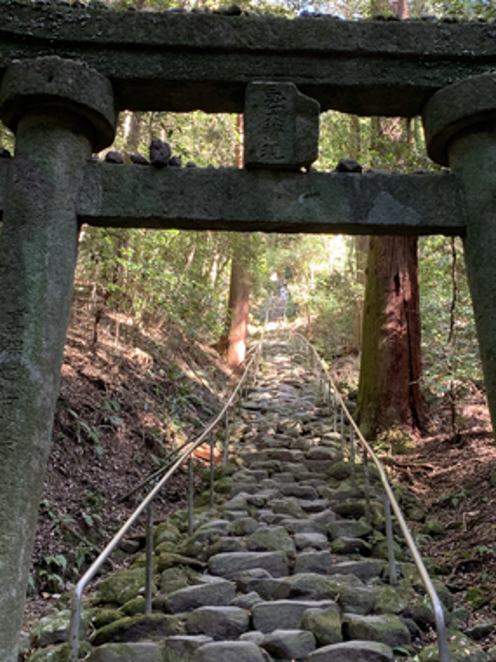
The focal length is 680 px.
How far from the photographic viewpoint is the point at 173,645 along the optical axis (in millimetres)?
4208

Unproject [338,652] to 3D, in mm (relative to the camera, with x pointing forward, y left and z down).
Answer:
(4027, -544, 1929)

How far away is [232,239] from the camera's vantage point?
15.7 meters

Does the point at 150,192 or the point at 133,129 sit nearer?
the point at 150,192

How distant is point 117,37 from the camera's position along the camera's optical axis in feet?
10.9

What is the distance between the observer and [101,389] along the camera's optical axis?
929 cm

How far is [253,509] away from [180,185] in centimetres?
462

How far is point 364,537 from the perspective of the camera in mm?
6175

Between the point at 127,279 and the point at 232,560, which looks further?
the point at 127,279

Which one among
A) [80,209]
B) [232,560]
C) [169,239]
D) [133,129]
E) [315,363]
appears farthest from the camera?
[315,363]

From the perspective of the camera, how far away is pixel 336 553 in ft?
19.4

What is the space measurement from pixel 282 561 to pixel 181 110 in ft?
11.7

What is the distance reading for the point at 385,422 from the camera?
9442 mm

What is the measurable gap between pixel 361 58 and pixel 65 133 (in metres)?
1.50

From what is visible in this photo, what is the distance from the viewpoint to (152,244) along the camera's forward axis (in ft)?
37.2

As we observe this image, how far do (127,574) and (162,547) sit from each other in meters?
0.55

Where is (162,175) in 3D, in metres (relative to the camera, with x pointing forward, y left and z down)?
(3.21, 0.40, -0.73)

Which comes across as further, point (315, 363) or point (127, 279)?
point (315, 363)

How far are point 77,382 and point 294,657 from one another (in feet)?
18.0

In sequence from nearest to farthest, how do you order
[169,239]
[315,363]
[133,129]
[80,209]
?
[80,209]
[133,129]
[169,239]
[315,363]

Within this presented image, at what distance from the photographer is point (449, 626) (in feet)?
15.7

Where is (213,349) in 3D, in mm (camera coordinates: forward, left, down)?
(18087, 926, 490)

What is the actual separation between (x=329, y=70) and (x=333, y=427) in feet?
25.6
